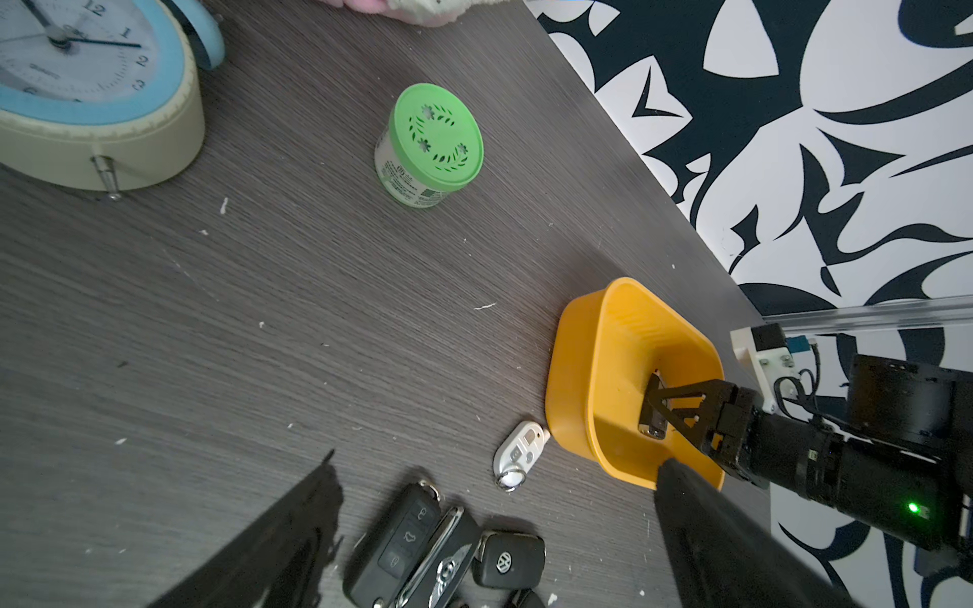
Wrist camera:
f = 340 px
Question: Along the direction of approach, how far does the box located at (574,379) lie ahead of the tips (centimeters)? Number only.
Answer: 15.9

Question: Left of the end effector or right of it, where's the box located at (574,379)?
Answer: right

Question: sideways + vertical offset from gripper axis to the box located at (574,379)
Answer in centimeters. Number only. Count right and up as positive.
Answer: (6.7, -9.8)

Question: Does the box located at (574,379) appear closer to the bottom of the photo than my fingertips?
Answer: no

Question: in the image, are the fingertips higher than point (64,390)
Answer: no

